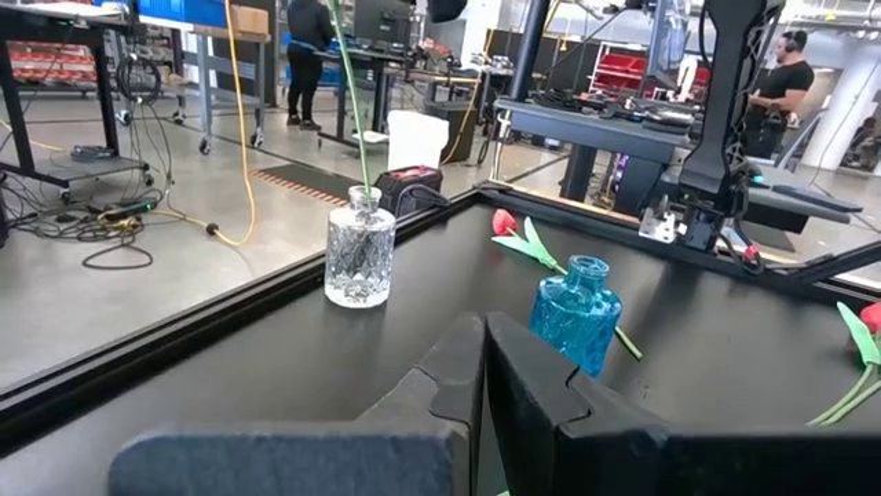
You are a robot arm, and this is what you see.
lateral delta fingertips to the green stem seen at 830,412
[m] No need to be exact. Format: JSON Use signs: + is left.
Answer:
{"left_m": -0.32}
Work out how far the green stem seen at 830,412 is from the camera's viewpoint. [m] No need to be exact. Format: JSON
Answer:
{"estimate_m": 0.38}
